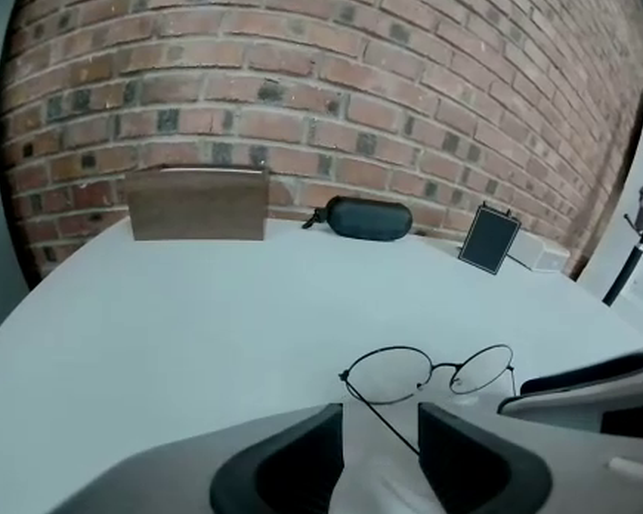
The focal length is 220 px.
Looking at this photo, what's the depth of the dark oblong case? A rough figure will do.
38 cm, roughly.

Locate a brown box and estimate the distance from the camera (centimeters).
(197, 204), 31 cm

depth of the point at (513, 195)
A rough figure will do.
Close to 51 cm.

